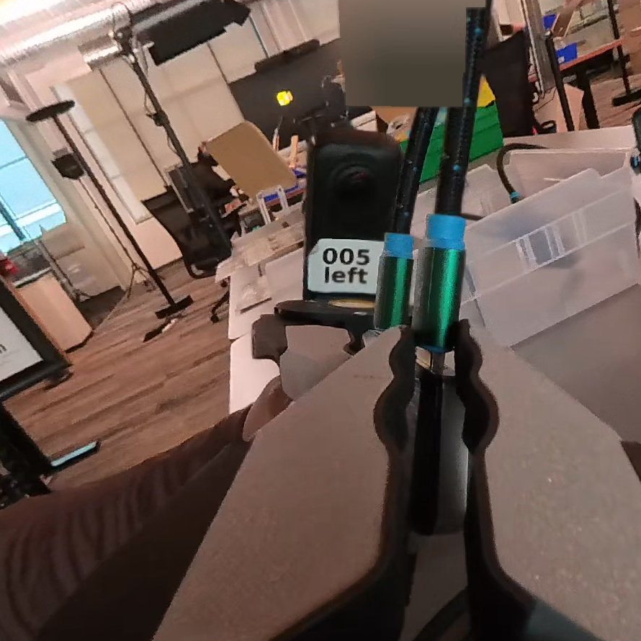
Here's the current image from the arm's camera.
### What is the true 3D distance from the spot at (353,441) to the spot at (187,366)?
Straight line: 395.6 centimetres.

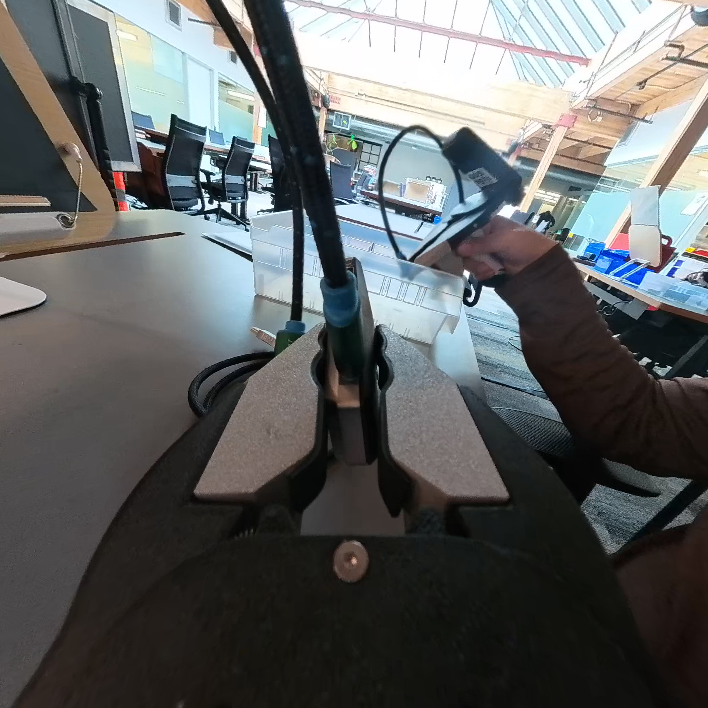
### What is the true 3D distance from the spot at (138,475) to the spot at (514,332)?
Straight line: 319.6 centimetres.

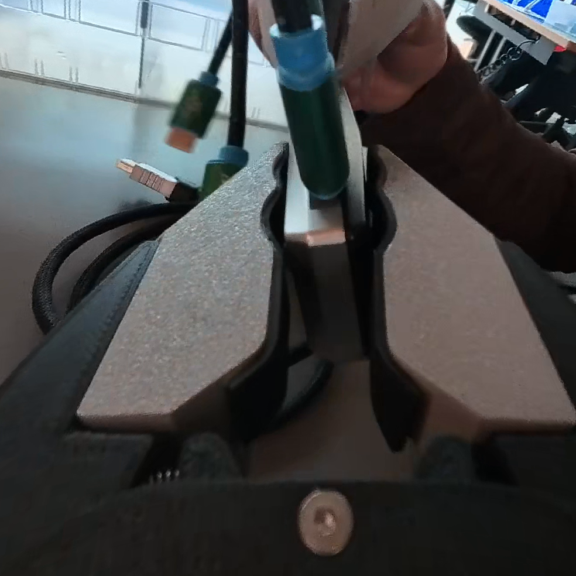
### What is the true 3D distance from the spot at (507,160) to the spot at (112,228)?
Straight line: 28.5 centimetres.

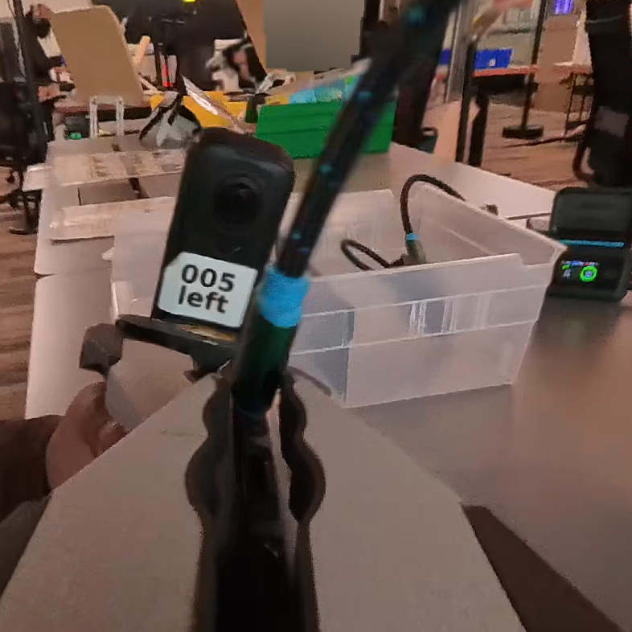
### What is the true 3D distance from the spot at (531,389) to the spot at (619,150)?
Straight line: 249.2 centimetres.

